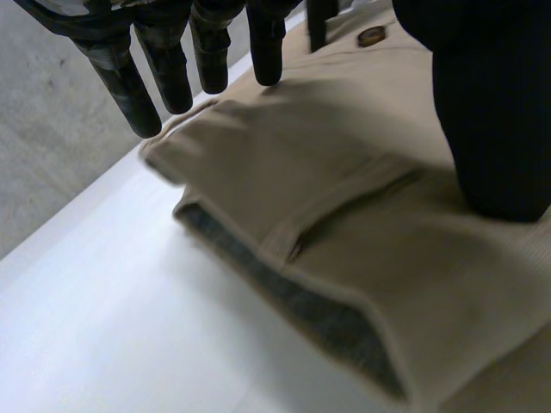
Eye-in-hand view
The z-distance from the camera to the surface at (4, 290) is 0.369 meters.
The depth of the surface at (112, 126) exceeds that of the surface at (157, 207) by 0.279 meters.
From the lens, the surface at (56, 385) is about 0.193 meters away.
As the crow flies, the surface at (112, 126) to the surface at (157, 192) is 0.323 meters.
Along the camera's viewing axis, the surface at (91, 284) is 0.262 meters out.
